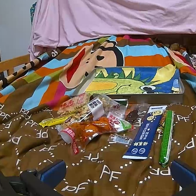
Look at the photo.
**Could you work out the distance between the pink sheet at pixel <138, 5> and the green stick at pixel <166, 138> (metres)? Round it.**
0.81 m

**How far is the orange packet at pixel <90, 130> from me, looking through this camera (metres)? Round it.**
0.32 m

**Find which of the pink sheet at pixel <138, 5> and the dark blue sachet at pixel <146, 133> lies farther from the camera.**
The pink sheet

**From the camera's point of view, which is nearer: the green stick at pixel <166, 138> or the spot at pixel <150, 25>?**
The green stick at pixel <166, 138>

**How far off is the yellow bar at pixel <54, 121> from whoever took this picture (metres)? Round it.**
0.38 m

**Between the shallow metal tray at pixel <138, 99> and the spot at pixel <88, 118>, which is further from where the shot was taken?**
The shallow metal tray at pixel <138, 99>

